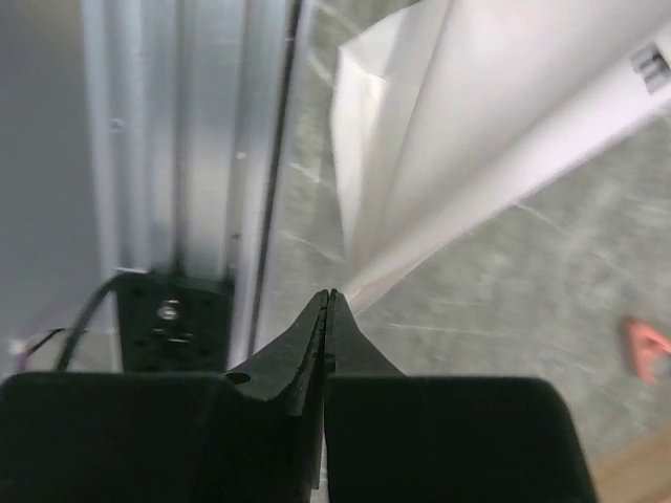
Give me the depth of the point at (80, 19). In centimeters, please. A rough figure will do. Number only.
18

which is deeper the point at (598, 191) or the point at (384, 62)
point at (598, 191)

How far off is the point at (384, 62) from the point at (125, 37) (centimeters)? A rough figure will do. Number only.
12

